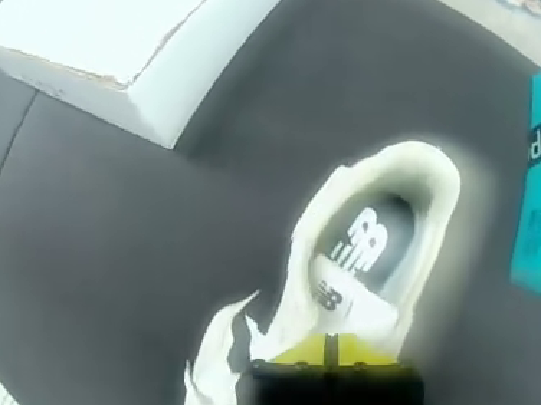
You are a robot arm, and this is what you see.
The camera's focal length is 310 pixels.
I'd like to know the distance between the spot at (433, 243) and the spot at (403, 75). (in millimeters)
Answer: 205 mm
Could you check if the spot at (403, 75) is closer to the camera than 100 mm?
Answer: nope
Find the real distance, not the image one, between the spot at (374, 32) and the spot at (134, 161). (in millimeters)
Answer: 281 mm
